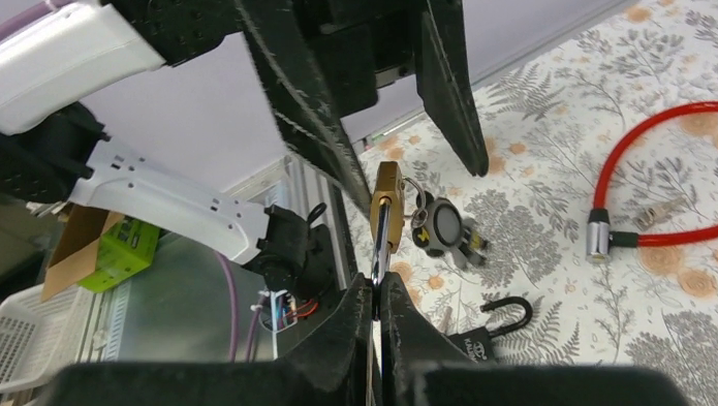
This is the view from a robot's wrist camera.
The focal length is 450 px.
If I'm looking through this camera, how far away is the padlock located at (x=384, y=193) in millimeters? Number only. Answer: 170
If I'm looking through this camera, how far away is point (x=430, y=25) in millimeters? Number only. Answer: 201
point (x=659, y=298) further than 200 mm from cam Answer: yes
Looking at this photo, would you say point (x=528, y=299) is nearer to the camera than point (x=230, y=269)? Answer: yes
